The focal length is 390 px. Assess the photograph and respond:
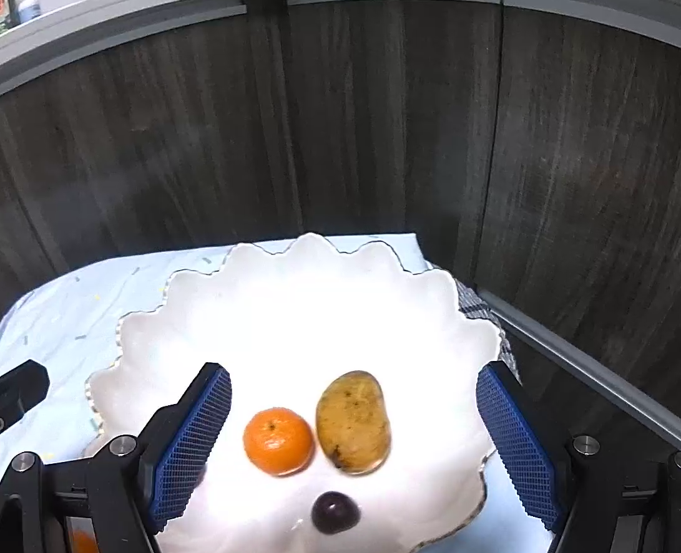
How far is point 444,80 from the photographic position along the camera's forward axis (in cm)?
33.0

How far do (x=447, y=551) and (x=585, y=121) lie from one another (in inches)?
12.72

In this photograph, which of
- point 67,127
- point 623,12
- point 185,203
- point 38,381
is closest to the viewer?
point 38,381

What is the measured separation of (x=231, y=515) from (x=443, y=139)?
384mm

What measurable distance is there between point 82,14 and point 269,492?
0.541m

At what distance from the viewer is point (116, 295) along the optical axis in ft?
1.298

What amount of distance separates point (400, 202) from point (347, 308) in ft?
0.675

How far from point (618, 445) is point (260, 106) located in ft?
2.288

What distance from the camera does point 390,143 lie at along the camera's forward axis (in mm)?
439

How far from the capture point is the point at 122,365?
0.836 feet

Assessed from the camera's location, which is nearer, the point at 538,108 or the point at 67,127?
the point at 538,108

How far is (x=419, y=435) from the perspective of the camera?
0.249 metres

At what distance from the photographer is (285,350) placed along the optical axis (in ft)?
1.066

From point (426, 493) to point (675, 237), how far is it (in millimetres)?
263

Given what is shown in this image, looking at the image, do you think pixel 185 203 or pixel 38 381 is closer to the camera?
pixel 38 381

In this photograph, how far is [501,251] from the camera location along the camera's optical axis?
0.379 m

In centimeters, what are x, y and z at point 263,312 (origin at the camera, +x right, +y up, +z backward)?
(-6.8, -3.2, -33.6)

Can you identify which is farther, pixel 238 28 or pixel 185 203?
pixel 185 203

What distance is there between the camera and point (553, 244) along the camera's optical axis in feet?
1.053

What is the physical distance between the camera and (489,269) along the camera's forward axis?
405 mm

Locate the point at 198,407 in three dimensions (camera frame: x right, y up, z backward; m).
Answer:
(-0.037, -0.034, -0.090)

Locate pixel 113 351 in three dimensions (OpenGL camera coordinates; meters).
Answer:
(-0.227, -0.077, -0.333)

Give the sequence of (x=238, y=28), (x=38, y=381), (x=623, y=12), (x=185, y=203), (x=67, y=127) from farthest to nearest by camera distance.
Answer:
(x=185, y=203) → (x=238, y=28) → (x=67, y=127) → (x=623, y=12) → (x=38, y=381)
